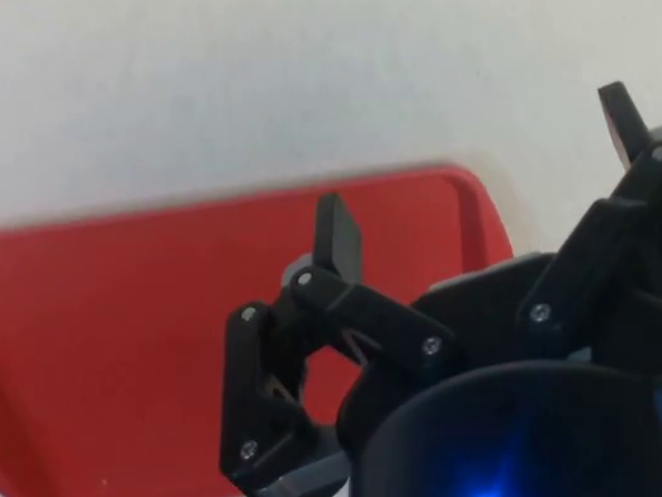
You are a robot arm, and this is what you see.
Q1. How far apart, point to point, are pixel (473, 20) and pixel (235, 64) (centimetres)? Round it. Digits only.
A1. 13

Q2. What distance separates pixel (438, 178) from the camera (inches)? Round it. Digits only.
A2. 19

